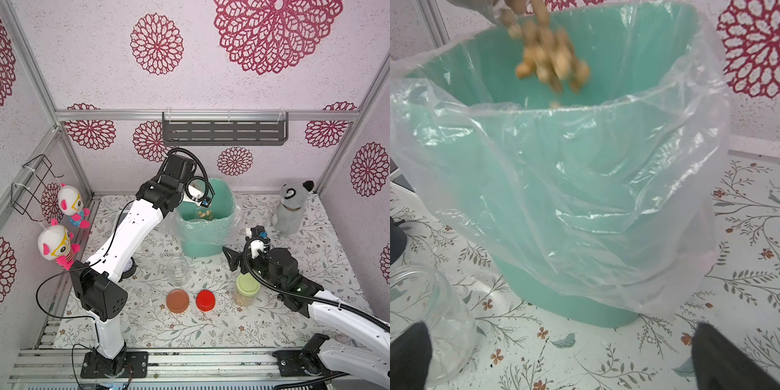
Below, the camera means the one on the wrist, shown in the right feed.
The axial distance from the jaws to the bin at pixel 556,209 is 7.2 cm.
